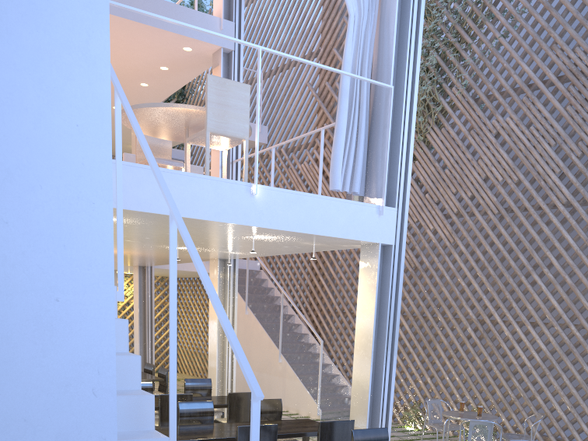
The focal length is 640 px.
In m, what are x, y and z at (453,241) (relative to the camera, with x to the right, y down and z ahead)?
(1.21, 0.15, 5.10)

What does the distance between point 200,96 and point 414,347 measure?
197 inches

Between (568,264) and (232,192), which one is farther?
(568,264)

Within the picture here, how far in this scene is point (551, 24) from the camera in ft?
21.0

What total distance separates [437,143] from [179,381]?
4044 millimetres

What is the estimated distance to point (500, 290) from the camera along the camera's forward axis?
4.73m

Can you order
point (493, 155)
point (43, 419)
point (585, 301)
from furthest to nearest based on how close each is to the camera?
point (493, 155) → point (585, 301) → point (43, 419)

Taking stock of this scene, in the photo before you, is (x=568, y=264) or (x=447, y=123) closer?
(x=568, y=264)

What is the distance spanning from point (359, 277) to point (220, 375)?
192cm

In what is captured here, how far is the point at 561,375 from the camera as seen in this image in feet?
13.6

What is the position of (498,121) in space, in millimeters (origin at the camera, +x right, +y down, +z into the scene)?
(1457, -654, 5030)

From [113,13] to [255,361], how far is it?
2.94 meters

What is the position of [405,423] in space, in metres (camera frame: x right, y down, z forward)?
(0.90, 1.57, 5.00)

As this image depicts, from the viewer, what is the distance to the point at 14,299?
1.91 ft

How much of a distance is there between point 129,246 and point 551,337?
110 inches

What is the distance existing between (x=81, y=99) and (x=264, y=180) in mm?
6639

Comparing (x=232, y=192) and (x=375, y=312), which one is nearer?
(x=232, y=192)

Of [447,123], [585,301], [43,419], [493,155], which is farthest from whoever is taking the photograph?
[447,123]

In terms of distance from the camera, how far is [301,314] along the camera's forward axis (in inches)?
219

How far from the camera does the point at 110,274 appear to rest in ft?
2.05

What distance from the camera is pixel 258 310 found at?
21.1 ft

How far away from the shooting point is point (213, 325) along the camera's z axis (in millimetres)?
4739

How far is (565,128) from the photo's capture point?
458 centimetres
